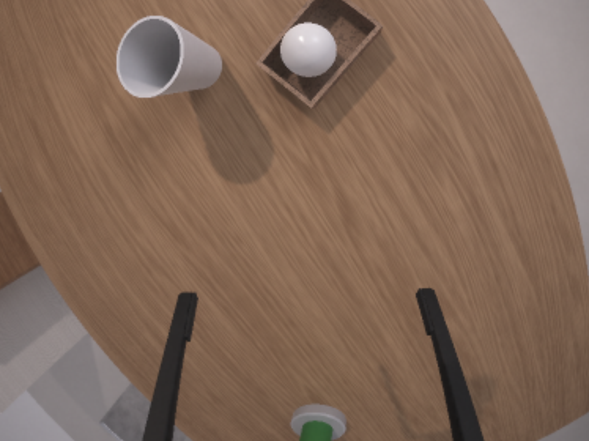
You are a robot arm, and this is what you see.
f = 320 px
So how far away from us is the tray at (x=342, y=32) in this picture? Estimated at 27.3cm.
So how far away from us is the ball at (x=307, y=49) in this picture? Estimated at 24.0cm.
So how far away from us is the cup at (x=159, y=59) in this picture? Estimated at 27.2cm.
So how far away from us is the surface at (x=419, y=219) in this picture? Estimated at 32.5cm.
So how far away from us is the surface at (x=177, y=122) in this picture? Estimated at 33.8cm.
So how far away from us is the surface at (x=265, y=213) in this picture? Estimated at 35.5cm.
